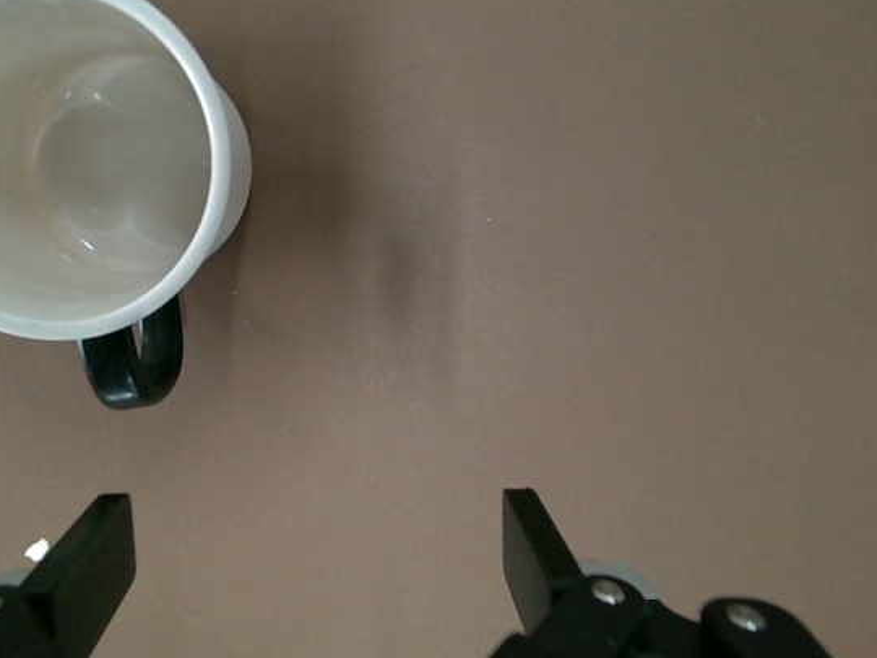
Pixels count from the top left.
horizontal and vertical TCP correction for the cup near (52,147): Left by 4.3 inches / up by 3.9 inches.
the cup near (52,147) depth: 9.6 inches.
